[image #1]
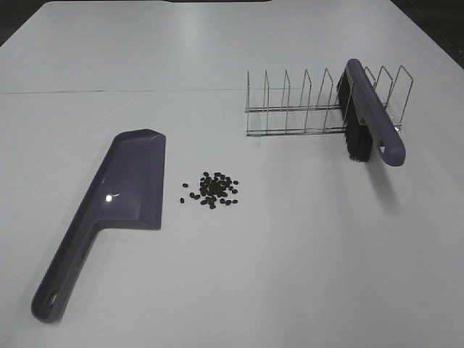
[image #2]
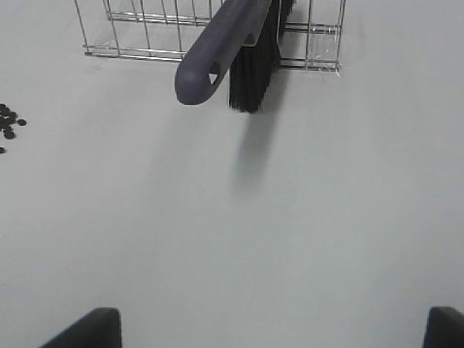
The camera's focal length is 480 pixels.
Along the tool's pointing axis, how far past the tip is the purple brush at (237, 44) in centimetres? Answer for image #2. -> ~32.4 centimeters
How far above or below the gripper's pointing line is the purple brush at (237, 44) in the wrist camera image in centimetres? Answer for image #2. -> Up: 6.2 centimeters
